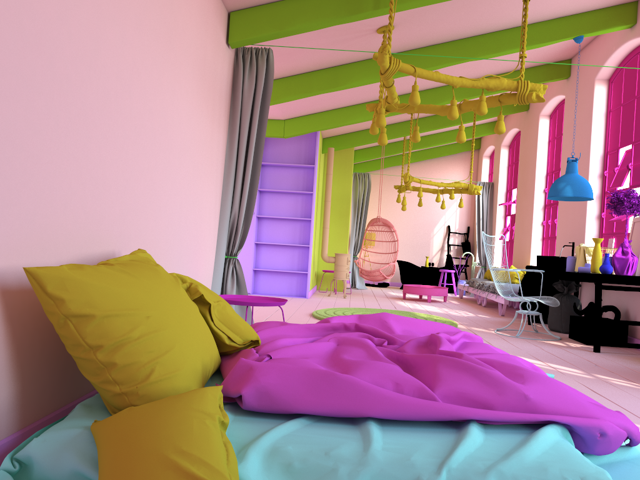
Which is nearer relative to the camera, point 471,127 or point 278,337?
point 278,337

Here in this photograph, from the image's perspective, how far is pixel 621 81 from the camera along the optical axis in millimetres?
7456

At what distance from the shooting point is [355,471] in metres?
1.81

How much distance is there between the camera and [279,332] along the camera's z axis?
3.08 metres

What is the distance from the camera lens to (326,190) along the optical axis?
10.5 meters

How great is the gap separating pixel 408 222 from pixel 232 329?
41.3ft

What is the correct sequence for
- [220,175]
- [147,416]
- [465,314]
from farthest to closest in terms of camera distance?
[465,314], [220,175], [147,416]

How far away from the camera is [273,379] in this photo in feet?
6.94

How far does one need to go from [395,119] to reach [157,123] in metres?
7.70

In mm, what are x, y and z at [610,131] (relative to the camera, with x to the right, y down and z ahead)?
(4032, -1595, 7699)

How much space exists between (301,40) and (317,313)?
3.33 meters

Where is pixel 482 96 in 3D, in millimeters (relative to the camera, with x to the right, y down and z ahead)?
(1447, -1332, 4927)

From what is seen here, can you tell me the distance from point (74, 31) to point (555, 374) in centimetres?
409

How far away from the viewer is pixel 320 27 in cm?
499

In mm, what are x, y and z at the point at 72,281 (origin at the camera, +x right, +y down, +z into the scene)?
(-875, 124, 1958)

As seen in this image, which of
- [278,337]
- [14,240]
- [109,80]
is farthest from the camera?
[278,337]

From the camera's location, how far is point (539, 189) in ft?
33.2

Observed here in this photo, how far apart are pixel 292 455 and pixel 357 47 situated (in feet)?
18.0

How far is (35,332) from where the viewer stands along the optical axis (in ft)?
7.24

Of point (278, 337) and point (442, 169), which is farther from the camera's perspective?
point (442, 169)

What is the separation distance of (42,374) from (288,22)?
372cm

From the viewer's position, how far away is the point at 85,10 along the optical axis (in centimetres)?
244
